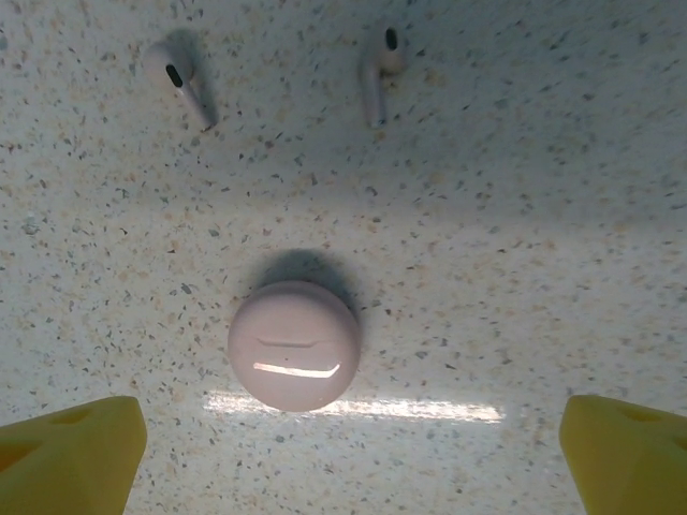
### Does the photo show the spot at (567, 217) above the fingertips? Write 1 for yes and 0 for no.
1.

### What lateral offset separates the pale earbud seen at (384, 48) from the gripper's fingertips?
Right by 0.011m.

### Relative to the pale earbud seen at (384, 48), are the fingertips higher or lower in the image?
Lower.

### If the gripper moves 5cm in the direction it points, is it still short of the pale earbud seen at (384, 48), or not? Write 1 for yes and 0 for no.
1

